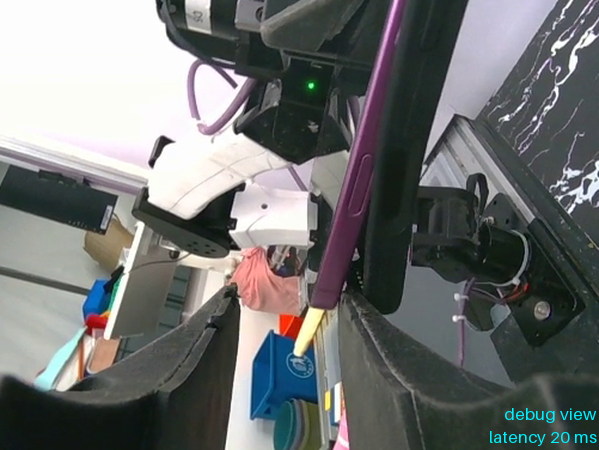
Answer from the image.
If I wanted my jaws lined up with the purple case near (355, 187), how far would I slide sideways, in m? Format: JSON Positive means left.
{"left_m": -0.017}
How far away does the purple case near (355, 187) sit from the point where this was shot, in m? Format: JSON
{"estimate_m": 0.114}
